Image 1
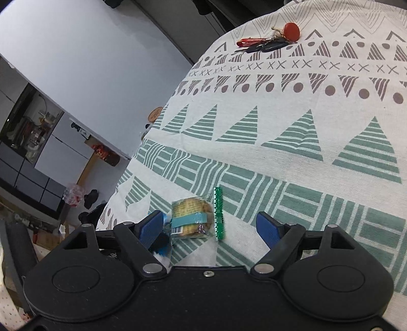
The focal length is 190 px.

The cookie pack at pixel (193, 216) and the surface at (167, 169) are 12.5 cm apart.
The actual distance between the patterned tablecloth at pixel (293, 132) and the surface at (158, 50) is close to 141.2 cm.
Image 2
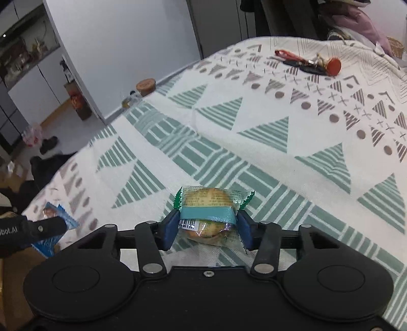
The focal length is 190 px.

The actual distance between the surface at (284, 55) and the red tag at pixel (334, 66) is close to 11.7 cm.
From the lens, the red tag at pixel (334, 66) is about 27.1 cm away.
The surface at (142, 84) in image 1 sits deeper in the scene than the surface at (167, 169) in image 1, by 91.6 cm.
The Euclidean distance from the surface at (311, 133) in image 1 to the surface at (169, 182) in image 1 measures 21.3 cm.
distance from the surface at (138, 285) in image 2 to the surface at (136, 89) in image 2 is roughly 135.9 cm
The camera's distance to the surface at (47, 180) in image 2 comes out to 65.0 cm.
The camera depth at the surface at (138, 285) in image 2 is 4.7 cm.
